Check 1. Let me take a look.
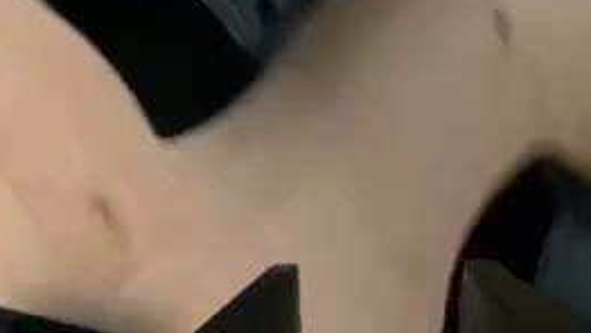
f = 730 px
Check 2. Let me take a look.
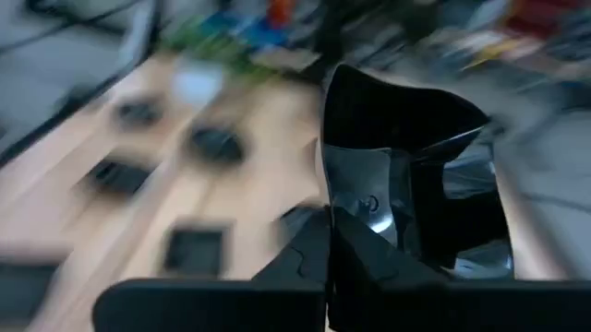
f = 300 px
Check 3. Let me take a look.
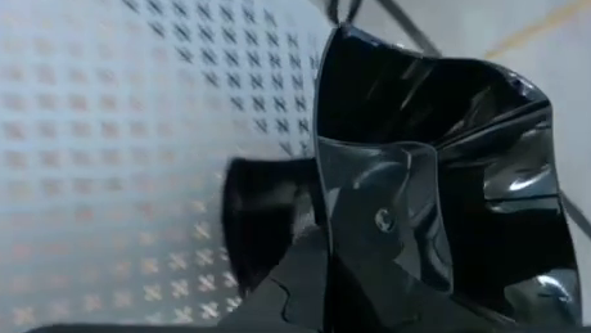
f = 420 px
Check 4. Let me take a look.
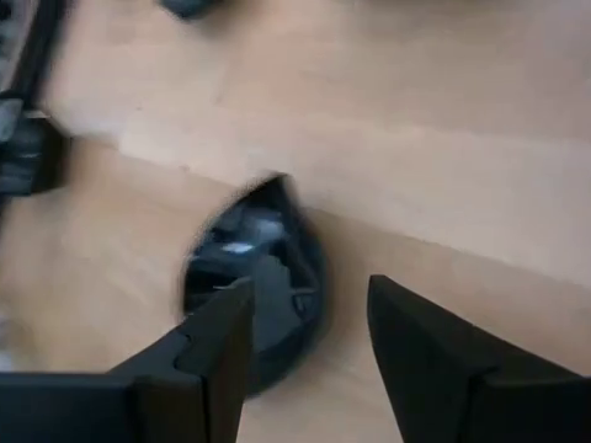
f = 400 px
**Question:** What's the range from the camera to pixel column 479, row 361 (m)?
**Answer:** 0.064 m

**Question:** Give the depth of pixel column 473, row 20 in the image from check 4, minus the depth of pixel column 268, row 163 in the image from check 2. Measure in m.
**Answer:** -0.277 m

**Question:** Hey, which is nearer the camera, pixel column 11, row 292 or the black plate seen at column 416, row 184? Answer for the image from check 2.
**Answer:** the black plate seen at column 416, row 184

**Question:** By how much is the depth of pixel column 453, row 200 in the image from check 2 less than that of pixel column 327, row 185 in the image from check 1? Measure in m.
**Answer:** 0.055 m

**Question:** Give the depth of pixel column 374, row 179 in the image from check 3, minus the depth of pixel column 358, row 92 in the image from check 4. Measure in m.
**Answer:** -0.062 m

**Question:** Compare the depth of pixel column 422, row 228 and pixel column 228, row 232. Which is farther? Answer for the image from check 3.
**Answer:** pixel column 228, row 232

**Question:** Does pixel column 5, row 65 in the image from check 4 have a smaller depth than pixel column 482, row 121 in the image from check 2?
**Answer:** nope

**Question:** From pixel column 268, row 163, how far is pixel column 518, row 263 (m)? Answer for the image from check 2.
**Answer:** 0.374 m

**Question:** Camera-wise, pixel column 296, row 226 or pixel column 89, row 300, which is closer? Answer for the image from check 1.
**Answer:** pixel column 296, row 226

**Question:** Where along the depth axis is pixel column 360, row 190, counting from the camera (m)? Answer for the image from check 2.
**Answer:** 0.132 m

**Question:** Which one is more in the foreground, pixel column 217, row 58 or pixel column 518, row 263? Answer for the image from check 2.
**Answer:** pixel column 518, row 263

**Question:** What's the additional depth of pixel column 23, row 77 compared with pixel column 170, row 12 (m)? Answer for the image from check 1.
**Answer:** 0.043 m

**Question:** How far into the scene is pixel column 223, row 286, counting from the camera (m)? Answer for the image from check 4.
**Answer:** 0.191 m

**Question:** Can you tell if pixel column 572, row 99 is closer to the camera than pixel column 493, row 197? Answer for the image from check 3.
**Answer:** nope

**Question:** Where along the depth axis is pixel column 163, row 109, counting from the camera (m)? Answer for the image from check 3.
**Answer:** 0.180 m

